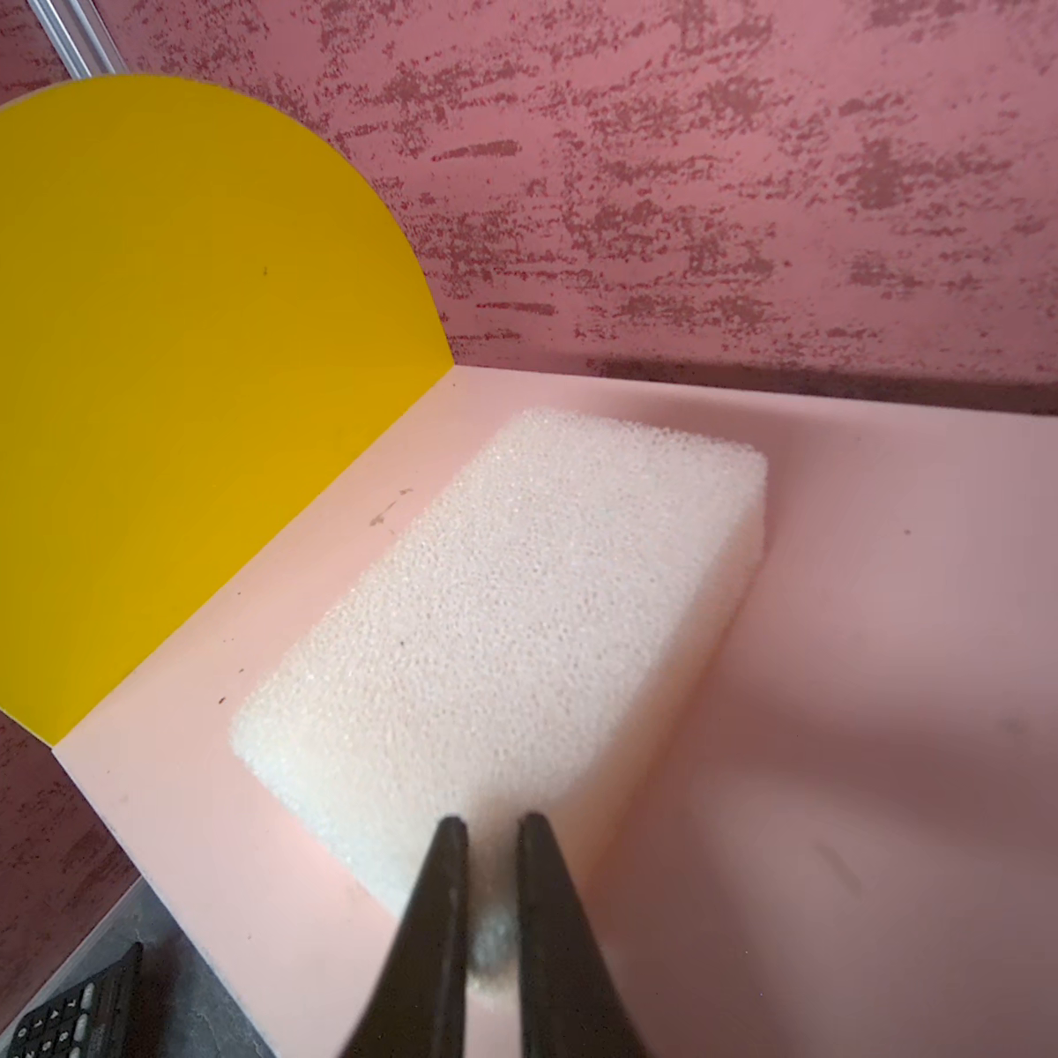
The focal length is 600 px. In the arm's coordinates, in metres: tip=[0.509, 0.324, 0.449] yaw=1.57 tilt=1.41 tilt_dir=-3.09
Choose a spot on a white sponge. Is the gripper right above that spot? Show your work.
White sponge: pixel (486, 689)
Spot straight below the gripper: (476, 854)
Gap right in the image ~ 0.003 m
Gap up in the image ~ 0.027 m
Image right, in the arm's axes = (cos(yaw), sin(yaw)) = (cos(1.57), sin(1.57)) = (0.001, 1.000)
Image up, in the arm's axes = (-sin(yaw), cos(yaw)) = (-1.000, 0.001)
Move = gap right * image right + gap up * image up = 0.003 * (0.001, 1.000) + 0.027 * (-1.000, 0.001) = (-0.027, 0.003) m
Target = tip + move = (0.509, 0.324) + (-0.027, 0.003) = (0.482, 0.327) m
Distance to move = sqrt((-0.027)**2 + 0.003**2) = 0.027 m
Lined up (within 0.02 m)? 0.027 >= 0.02, so no
